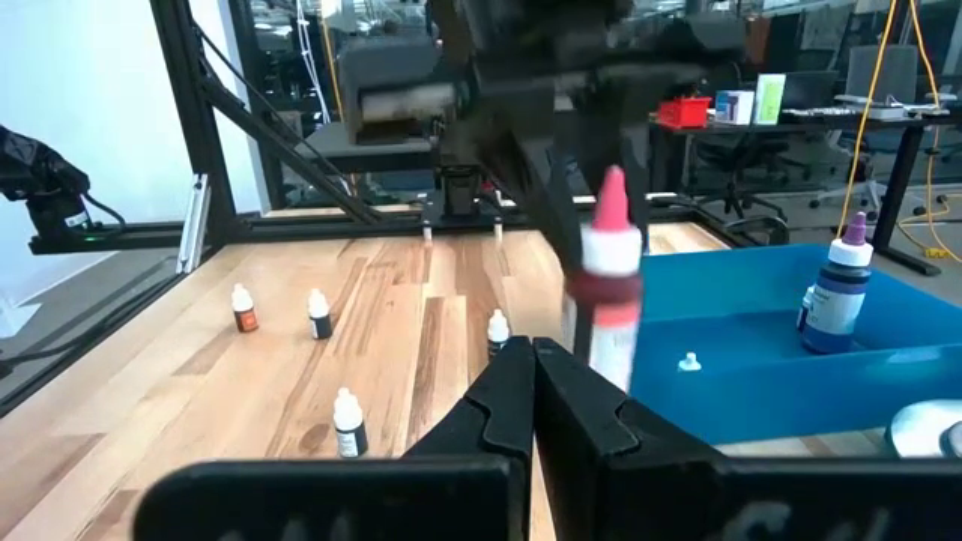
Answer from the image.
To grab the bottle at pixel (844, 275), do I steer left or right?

Right, that's it.

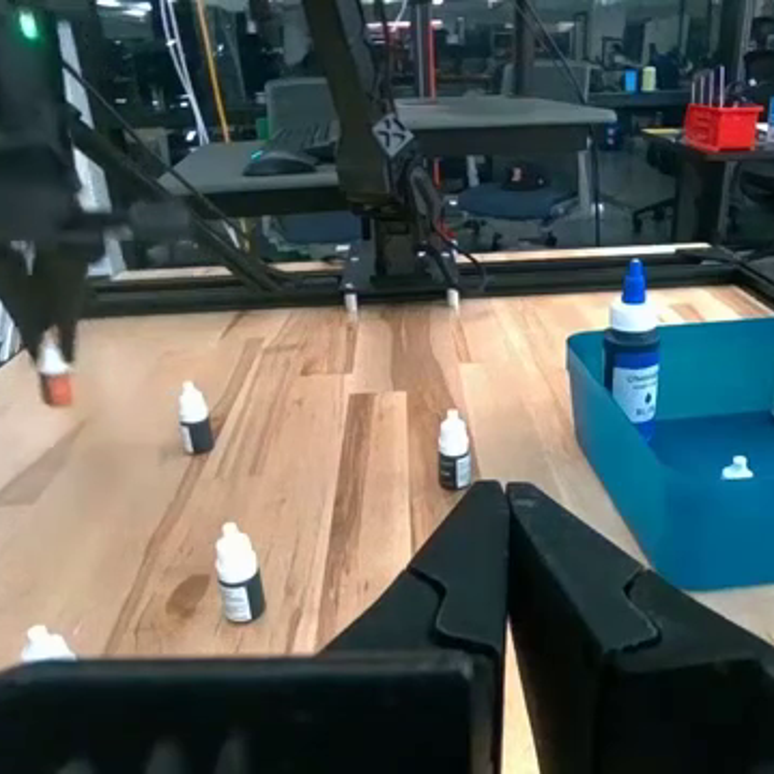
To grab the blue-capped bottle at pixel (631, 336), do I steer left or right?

Right, that's it.

